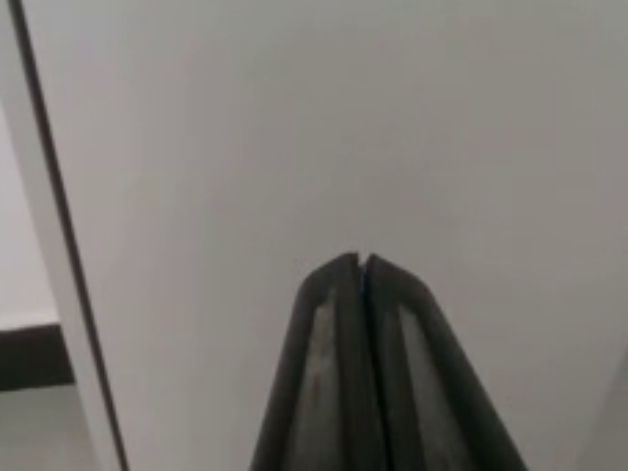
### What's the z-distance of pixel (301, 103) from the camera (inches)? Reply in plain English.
Pixel (301, 103) sits 12.1 inches from the camera.

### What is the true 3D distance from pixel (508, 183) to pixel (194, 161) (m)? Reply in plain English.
Taking depth into account, pixel (508, 183) and pixel (194, 161) are 0.122 meters apart.

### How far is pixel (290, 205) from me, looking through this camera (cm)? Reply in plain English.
Pixel (290, 205) has a depth from the camera of 33.6 centimeters.

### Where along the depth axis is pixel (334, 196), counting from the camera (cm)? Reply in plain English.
Along the camera's viewing axis, pixel (334, 196) is 33.8 centimeters out.

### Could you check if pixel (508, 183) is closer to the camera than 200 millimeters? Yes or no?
no

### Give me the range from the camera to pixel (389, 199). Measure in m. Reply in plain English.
Pixel (389, 199) sits 0.344 meters from the camera.

